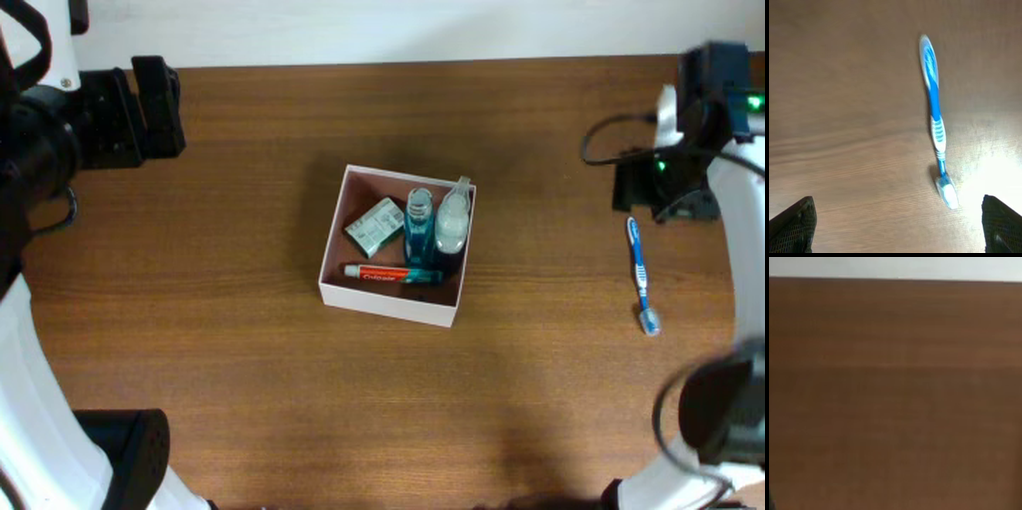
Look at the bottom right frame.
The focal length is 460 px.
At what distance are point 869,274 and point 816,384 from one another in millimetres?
186

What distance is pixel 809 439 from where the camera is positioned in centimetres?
62.9

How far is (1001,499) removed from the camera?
1.847 feet

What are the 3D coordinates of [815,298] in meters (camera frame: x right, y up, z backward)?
(-0.114, 0.126, -0.720)

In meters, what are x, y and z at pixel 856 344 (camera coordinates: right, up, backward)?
(-0.052, 0.056, -0.680)

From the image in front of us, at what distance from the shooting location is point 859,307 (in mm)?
705

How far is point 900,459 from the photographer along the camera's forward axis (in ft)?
1.975

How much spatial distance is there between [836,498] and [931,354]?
0.729 ft

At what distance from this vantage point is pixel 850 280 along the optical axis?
28.62 inches

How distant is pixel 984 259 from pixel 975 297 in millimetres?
62

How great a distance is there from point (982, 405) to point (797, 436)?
0.780ft

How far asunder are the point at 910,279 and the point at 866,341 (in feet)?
0.407

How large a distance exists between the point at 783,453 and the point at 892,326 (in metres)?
0.221

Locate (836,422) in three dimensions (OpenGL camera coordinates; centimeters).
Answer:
(-7.1, -4.9, -63.4)

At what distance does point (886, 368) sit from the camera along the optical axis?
0.657m

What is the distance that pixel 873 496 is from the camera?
1.928 feet

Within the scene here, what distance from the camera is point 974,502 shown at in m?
0.567

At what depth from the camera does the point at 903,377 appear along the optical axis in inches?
25.55
